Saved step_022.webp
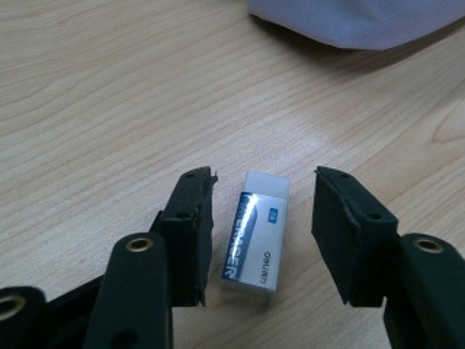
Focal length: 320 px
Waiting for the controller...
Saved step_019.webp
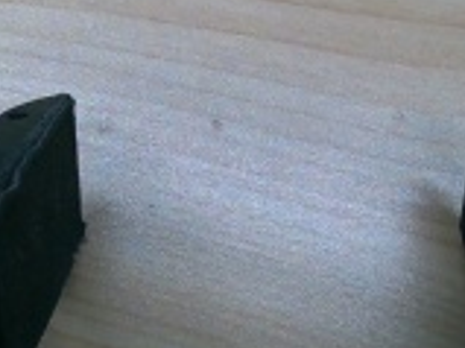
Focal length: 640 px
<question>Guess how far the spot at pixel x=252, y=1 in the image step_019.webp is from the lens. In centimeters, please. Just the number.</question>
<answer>12.5</answer>
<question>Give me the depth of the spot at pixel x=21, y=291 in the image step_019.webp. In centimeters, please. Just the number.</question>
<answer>6.8</answer>
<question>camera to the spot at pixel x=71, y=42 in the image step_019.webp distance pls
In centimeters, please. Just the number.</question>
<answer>12.0</answer>
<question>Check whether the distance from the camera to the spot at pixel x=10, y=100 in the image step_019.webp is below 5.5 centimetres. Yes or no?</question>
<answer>no</answer>
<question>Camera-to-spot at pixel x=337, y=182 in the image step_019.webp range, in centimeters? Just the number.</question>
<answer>10.9</answer>
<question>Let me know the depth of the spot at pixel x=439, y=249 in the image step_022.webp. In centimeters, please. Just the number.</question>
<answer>6.5</answer>
